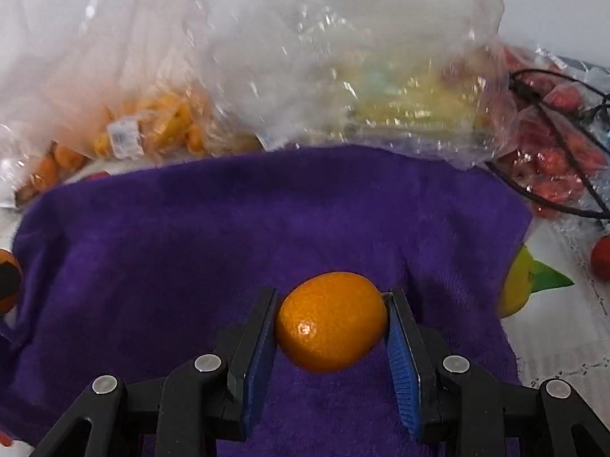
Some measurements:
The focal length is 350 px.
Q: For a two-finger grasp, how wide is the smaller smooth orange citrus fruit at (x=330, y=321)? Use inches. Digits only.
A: 1.4
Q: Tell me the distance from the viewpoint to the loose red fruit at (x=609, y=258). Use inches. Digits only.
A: 6.0
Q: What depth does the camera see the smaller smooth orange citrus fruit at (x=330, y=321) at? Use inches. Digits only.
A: 3.9
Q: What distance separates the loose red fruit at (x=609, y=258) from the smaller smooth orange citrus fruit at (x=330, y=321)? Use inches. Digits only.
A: 6.6
